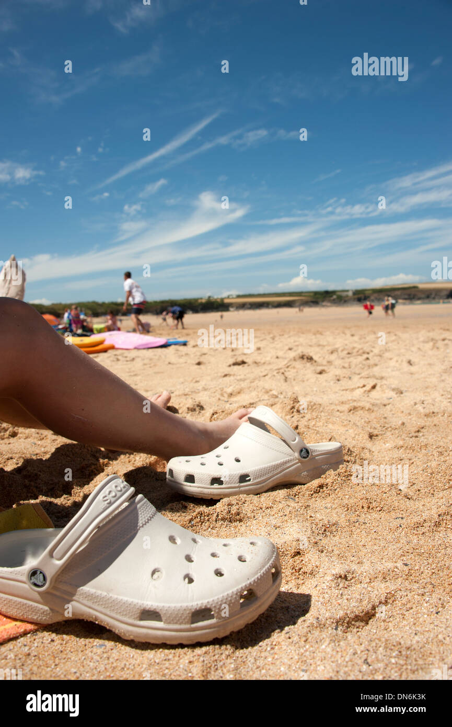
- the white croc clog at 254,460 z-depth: 29.7 inches
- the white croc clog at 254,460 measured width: 4.2 inches
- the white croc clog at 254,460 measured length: 9.8 inches
